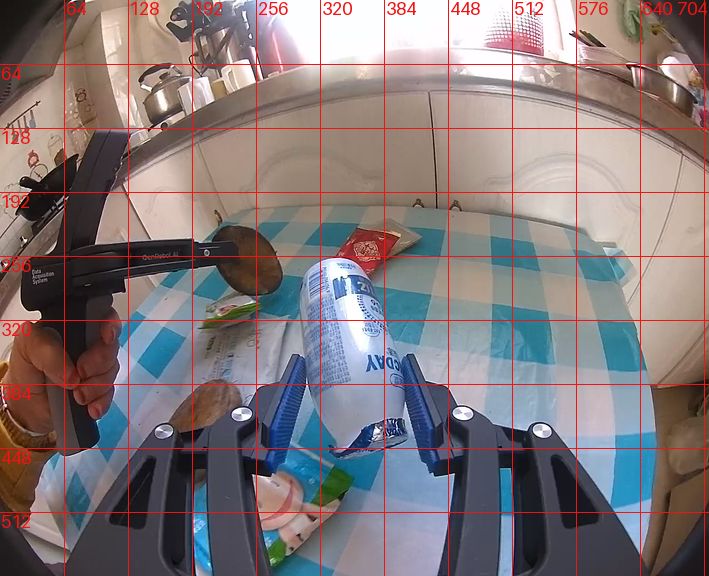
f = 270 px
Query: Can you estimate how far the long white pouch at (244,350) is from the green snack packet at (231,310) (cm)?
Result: About 3.5 centimetres
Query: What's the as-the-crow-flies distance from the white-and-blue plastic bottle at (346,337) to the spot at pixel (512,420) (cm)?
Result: About 12.8 centimetres
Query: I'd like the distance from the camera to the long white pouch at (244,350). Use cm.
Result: About 20.4 centimetres
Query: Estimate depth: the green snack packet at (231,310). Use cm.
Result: About 21.1 centimetres
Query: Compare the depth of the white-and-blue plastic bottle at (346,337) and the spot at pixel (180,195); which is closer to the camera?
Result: The white-and-blue plastic bottle at (346,337)
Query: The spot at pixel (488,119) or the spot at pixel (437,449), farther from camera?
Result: The spot at pixel (488,119)
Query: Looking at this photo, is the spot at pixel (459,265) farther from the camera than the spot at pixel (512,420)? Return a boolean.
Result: True
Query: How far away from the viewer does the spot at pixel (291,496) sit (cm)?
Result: About 11.7 centimetres
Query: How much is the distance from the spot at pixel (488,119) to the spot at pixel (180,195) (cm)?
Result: About 60.6 centimetres
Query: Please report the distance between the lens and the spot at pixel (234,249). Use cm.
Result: About 21.4 centimetres
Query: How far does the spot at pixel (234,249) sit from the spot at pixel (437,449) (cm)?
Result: About 21.2 centimetres
